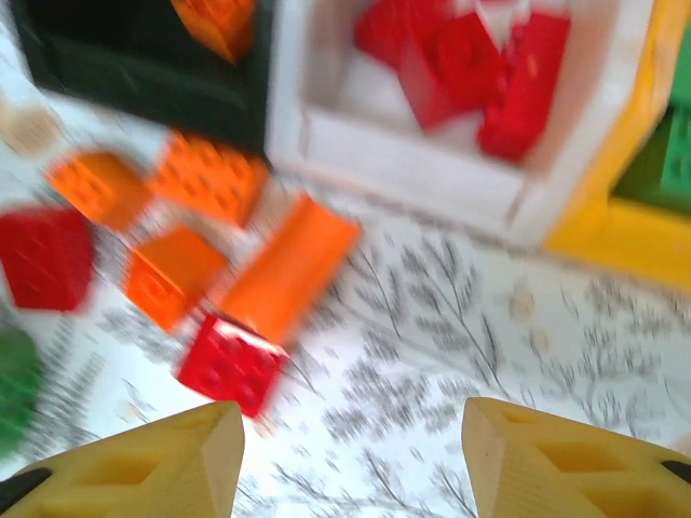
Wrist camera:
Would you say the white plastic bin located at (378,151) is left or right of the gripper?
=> Going by the photo, right.
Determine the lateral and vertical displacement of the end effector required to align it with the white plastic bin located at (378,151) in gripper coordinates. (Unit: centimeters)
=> You'd move 1.2 centimeters right and 3.9 centimeters up.
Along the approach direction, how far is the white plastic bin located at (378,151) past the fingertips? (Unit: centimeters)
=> About 10.3 centimeters along the axis.
